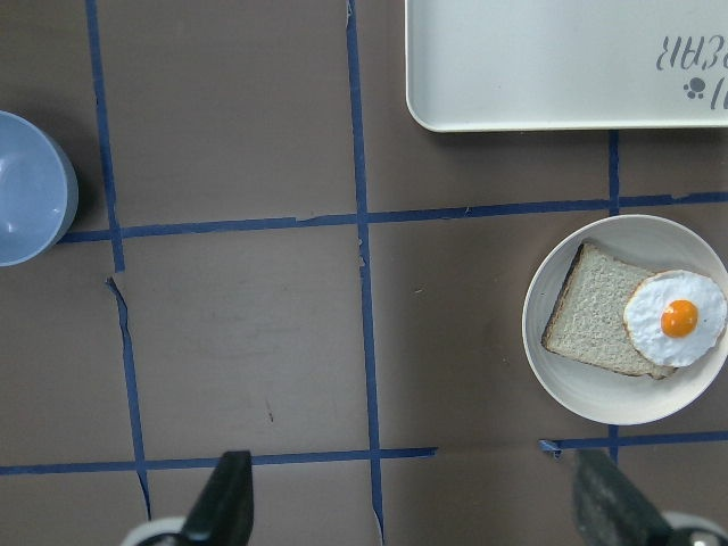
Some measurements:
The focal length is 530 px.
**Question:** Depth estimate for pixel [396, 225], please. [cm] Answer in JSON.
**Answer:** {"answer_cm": 50.8}

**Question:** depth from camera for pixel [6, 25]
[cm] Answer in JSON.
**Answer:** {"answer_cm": 49.1}

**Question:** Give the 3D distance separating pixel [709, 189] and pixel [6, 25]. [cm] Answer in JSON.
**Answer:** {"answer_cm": 68.1}

